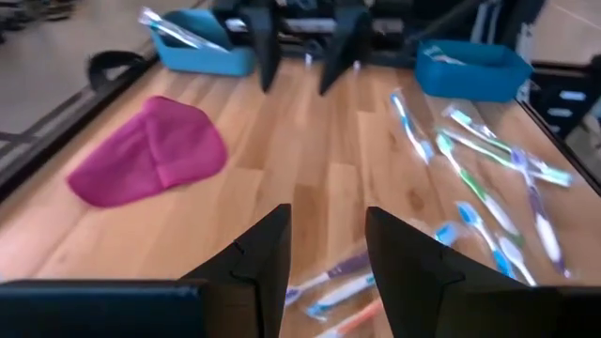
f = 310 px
**After a 90-degree counterclockwise rotation of the image, is the blue-and-white toothbrush at (546, 231) positioned above or below the green-handled toothbrush at (445, 144)? Format: JSON**
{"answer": "above"}

**Would light from a torch held at the green-handled toothbrush at (445, 144) have to travel left or right across the picture to reach the blue-and-white toothbrush at (546, 231)? Format: JSON**
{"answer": "right"}

**Nudging the magenta cloth at (163, 151) so it sits further from the image's vertical centre line means moving it which way, left or right? Format: JSON**
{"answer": "left"}

